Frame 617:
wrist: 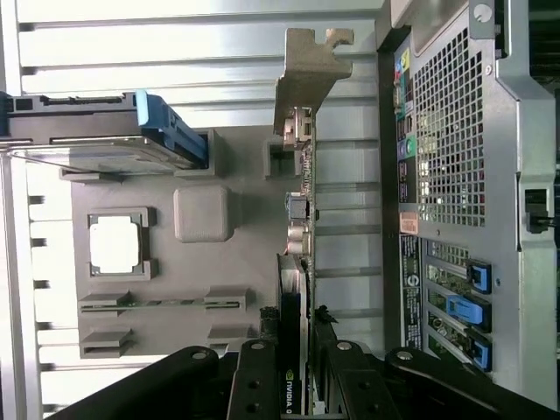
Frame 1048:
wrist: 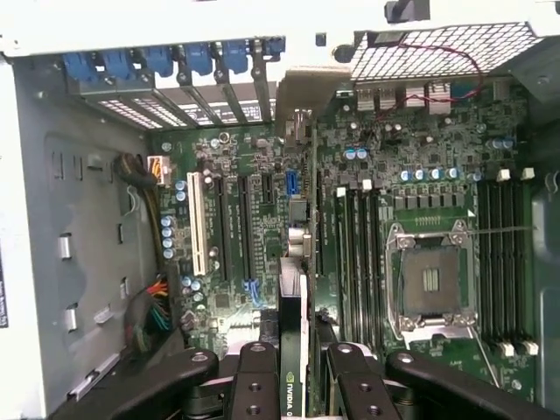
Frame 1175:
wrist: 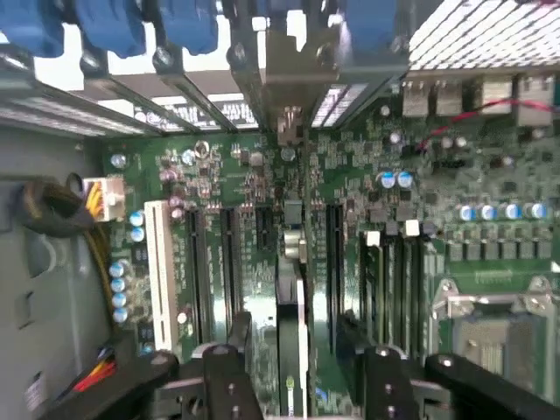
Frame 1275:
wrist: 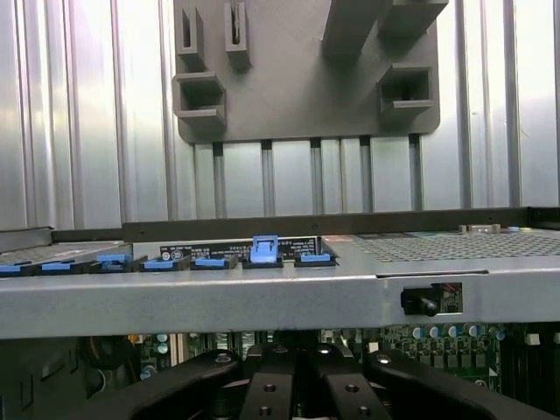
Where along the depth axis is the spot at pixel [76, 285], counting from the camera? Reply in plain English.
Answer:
I'd say 113 millimeters.
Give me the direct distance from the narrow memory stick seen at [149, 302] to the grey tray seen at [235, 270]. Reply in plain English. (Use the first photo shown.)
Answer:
Looks like 83 millimeters.
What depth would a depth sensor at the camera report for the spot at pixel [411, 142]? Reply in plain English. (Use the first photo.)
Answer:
I'd estimate 273 millimeters.
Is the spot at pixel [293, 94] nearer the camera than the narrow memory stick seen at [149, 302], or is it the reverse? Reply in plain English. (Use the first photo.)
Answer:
The spot at pixel [293, 94].
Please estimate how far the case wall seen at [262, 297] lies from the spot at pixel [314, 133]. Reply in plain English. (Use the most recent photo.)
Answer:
Somewhere around 192 millimeters.
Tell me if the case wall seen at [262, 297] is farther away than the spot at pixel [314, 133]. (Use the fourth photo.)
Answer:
no
